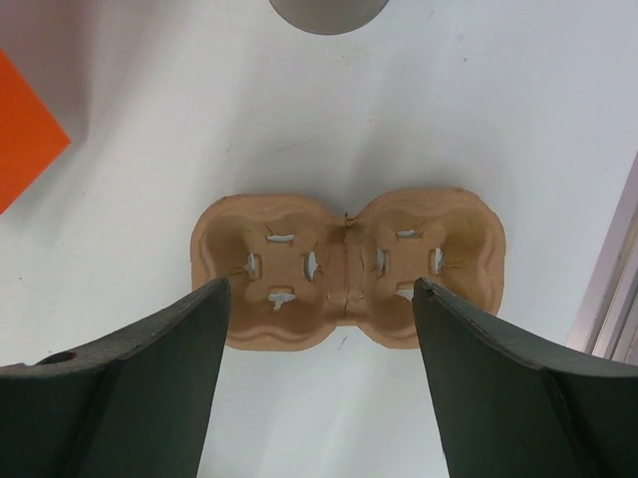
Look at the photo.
[request] What distance is pixel column 257, row 402 from the camera at (cm)? Reply in plain English.
[reply] Maybe 31.3 cm.
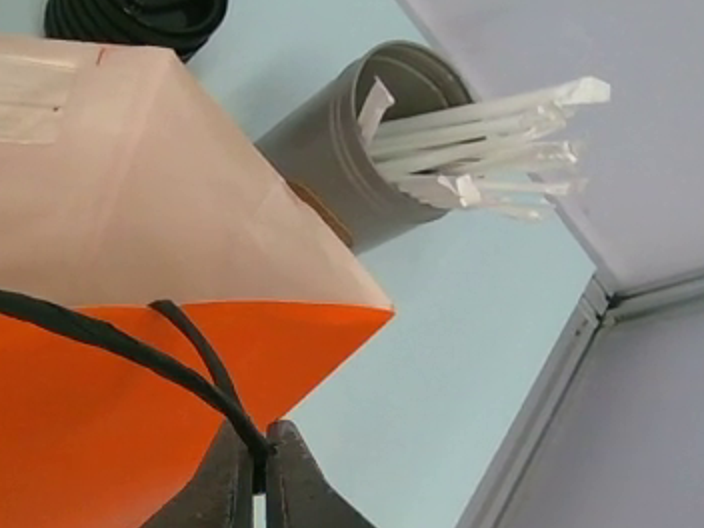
[request] What distance is pixel column 253, row 367 from the camera at (cm)? Reply in plain English.
[reply] Maybe 22.4 cm.
